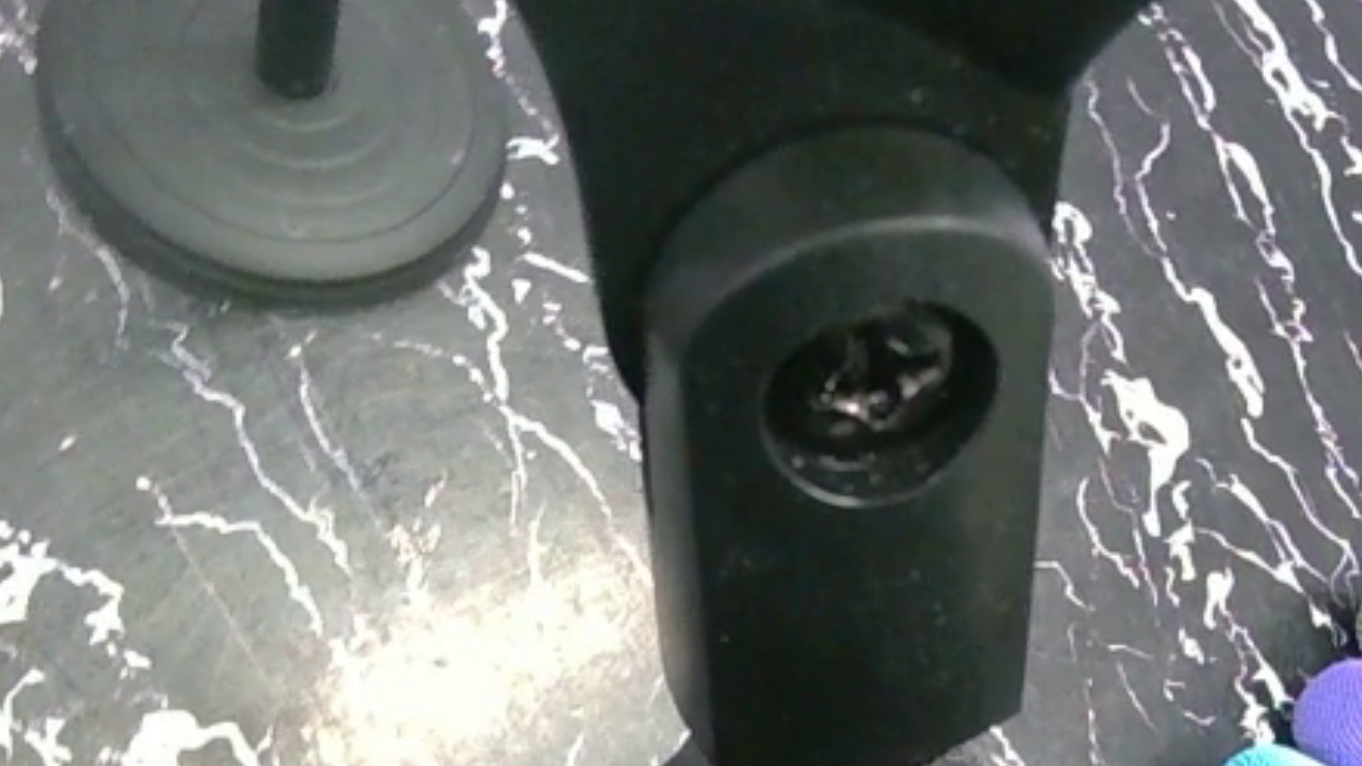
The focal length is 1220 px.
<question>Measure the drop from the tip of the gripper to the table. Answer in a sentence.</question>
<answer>The drop is 0.180 meters.</answer>
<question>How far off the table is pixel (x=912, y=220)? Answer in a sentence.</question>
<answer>Its height is 0.272 meters.</answer>
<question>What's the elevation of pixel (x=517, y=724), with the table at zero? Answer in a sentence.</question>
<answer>It's 0.000 meters up.</answer>
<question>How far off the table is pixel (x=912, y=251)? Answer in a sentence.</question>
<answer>Its height is 0.271 meters.</answer>
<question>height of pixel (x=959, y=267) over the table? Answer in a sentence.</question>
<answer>It's 0.271 meters up.</answer>
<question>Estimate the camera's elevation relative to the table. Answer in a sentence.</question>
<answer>It's 0.314 meters up.</answer>
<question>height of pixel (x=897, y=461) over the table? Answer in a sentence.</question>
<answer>Its height is 0.262 meters.</answer>
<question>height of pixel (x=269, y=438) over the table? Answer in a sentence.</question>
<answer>It's 0.000 meters up.</answer>
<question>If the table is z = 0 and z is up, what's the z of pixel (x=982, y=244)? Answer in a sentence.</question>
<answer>Its height is 0.272 meters.</answer>
